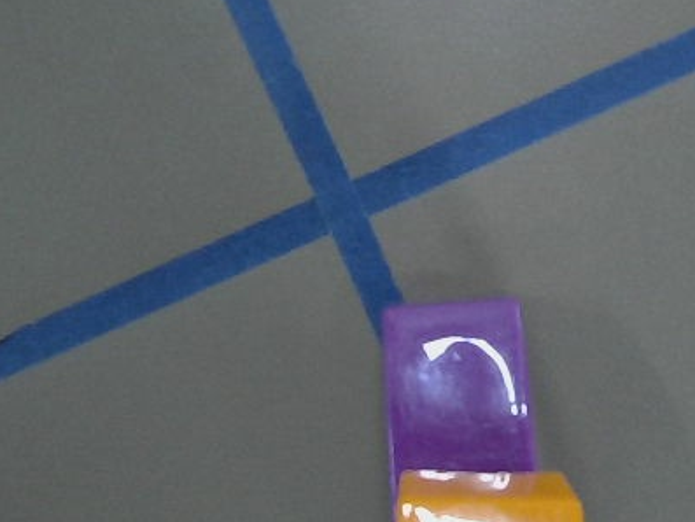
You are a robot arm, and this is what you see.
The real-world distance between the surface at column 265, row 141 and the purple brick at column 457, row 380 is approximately 7.8 centimetres.
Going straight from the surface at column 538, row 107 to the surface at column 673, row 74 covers 3.4 centimetres.
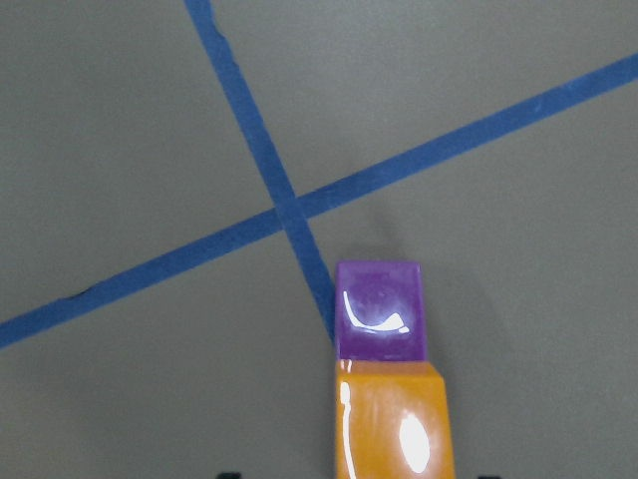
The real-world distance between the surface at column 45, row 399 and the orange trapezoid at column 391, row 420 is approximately 15.0 centimetres.
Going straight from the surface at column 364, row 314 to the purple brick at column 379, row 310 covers 0.6 centimetres.
